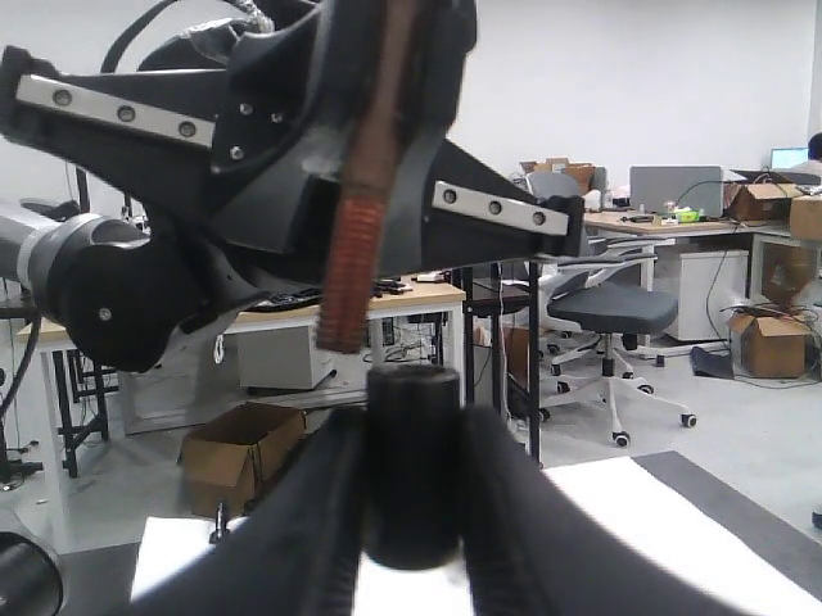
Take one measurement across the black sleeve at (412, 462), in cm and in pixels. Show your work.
Actual size ≈ 3.4 cm
Endpoints: (412, 365), (412, 569)
Size in pixels = 569 - 365 = 204 px
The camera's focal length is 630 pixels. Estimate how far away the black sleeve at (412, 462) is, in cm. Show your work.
Distance = focal length × actual size / size in pixels = 630 × 3.4 / 204 = 10.5 cm
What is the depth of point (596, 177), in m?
4.51
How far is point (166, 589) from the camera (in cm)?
6.3
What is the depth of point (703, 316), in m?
3.50
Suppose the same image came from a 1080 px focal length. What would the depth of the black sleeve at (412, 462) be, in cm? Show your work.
Distance = focal length × actual size / size in pixels = 1080 × 3.4 / 204 = 18.0 cm
